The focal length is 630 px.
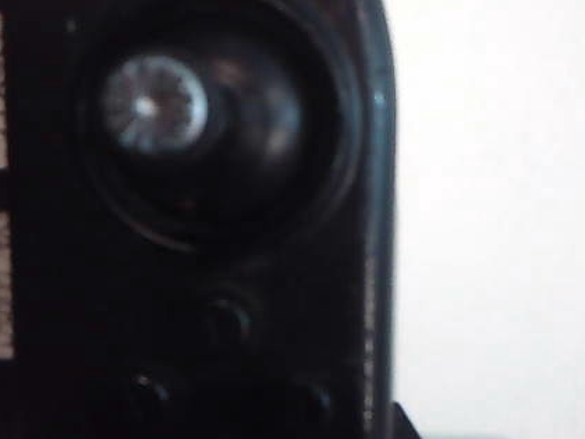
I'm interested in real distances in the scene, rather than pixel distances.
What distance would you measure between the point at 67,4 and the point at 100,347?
0.04 metres

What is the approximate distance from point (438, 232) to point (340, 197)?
0.04 meters

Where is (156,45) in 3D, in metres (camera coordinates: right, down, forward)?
(-0.016, -0.021, 0.077)

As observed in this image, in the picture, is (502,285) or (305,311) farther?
(502,285)

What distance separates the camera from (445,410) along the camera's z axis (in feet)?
0.40

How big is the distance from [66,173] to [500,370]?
8.4 centimetres

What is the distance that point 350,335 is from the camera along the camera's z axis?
0.08 metres

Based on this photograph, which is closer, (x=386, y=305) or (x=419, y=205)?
(x=386, y=305)

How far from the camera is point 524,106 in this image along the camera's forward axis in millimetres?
109

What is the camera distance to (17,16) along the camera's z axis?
8.1cm

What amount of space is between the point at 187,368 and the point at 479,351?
0.06m

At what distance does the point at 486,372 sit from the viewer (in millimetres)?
119

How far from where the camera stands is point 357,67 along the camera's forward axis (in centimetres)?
7.7

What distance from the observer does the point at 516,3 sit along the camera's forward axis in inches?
4.16

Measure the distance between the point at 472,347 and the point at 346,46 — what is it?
0.07 meters

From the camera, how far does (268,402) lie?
81mm

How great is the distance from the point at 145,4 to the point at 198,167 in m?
0.02

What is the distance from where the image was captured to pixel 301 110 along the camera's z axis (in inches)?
3.03

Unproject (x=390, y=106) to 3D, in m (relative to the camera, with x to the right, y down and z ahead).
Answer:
(0.013, -0.015, 0.081)

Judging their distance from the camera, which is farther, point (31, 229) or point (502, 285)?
point (502, 285)

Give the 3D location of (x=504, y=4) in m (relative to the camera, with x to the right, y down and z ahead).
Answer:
(0.036, -0.037, 0.106)
